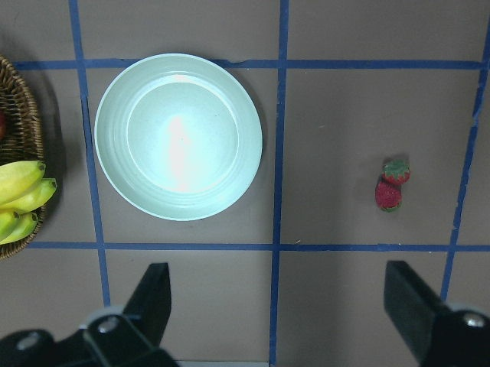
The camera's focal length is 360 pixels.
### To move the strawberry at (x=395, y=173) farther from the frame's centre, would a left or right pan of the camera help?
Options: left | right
left

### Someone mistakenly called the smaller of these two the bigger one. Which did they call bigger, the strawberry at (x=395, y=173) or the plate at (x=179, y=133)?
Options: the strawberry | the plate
the strawberry

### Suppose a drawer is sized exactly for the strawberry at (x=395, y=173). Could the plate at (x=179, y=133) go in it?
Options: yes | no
no

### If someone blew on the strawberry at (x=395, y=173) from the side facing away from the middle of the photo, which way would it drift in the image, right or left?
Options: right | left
left

